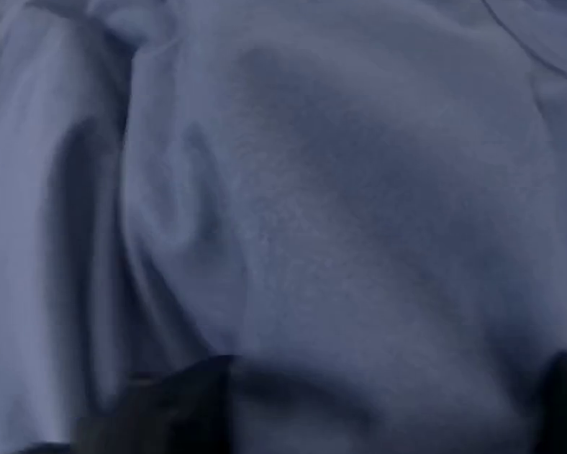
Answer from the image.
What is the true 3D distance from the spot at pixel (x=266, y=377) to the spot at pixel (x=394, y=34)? 13.3 cm
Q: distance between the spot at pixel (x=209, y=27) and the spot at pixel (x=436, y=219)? 11.5 cm
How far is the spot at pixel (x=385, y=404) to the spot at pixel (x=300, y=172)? 7.5 cm
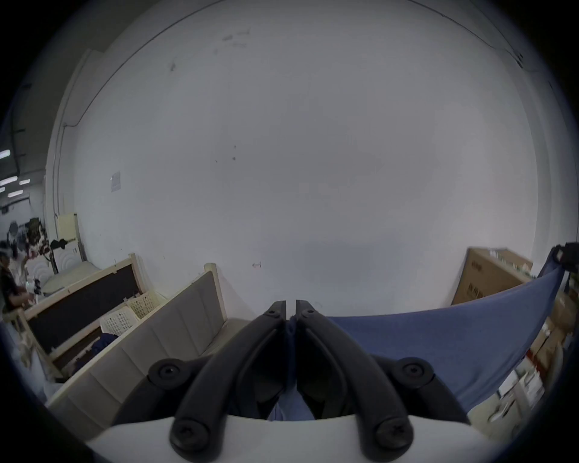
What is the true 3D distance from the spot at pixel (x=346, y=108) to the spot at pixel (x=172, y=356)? 132.4 cm
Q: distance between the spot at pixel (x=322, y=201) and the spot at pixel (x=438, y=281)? 83.2 cm
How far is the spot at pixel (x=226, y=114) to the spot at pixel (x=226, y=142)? 16.7 cm
